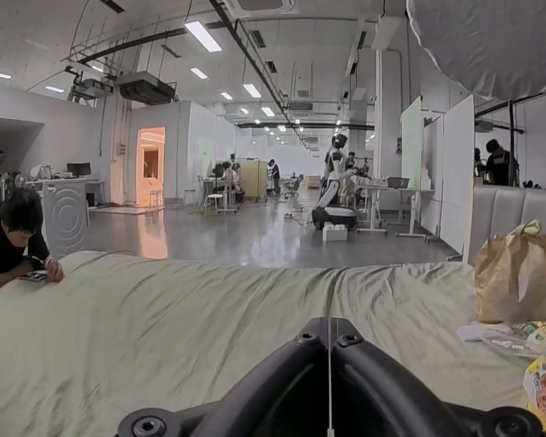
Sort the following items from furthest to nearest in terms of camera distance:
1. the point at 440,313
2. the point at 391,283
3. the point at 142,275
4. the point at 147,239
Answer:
the point at 147,239, the point at 142,275, the point at 391,283, the point at 440,313

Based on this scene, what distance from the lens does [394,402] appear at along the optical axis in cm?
5.1

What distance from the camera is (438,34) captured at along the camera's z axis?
775 millimetres

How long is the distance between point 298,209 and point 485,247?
5.37 m

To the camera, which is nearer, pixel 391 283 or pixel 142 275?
pixel 391 283

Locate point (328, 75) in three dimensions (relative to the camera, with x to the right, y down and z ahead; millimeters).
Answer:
(1514, -4314, 6988)

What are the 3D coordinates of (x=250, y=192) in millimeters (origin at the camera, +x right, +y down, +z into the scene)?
(-616, -717, 7184)

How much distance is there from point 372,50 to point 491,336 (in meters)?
7.09

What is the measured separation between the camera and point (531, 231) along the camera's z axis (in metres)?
0.41

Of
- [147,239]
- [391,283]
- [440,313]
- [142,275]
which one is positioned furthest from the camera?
[147,239]

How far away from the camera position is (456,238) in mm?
2450

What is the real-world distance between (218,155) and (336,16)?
5005 mm

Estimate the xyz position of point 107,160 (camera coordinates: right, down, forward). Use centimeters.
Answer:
(-469.3, -151.6, 637.4)

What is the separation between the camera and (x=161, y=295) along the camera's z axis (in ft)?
2.55

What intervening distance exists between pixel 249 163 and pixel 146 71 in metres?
3.77

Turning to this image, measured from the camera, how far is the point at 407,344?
0.48 m

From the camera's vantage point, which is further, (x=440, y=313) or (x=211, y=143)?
(x=211, y=143)

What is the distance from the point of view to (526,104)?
4618mm

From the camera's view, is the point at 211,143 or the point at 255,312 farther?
the point at 211,143

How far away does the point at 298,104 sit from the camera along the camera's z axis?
23.080 feet

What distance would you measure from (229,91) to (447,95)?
643.5 centimetres

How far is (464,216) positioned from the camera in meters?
2.24

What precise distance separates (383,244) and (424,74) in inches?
200.26
